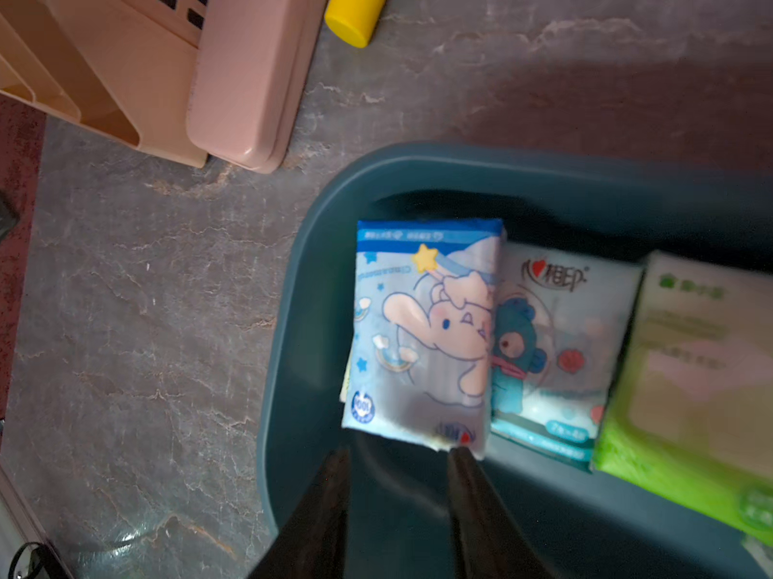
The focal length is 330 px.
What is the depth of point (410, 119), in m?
0.176
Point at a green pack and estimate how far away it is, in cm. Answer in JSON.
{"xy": [719, 380], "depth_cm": 9.9}
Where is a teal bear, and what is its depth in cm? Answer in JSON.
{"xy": [513, 350], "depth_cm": 12.3}
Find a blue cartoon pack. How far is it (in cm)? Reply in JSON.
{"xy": [424, 324], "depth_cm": 11.0}
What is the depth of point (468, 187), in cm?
11.4
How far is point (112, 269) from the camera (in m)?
0.306
